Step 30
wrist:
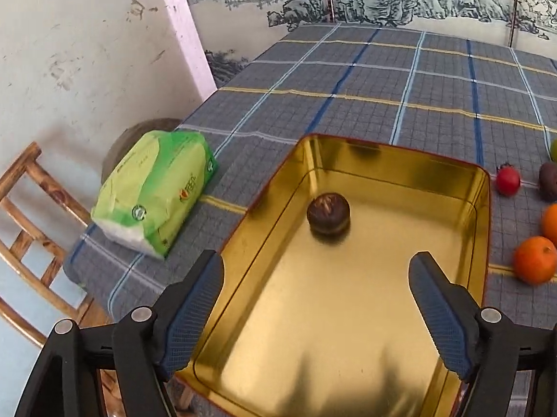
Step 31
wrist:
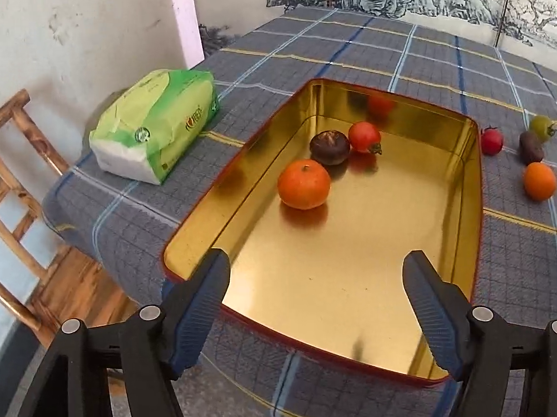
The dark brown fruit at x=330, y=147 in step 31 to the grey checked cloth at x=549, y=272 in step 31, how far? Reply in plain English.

Around 9.2 inches, point to point.

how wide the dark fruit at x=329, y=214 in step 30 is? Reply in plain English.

1.4 inches wide.

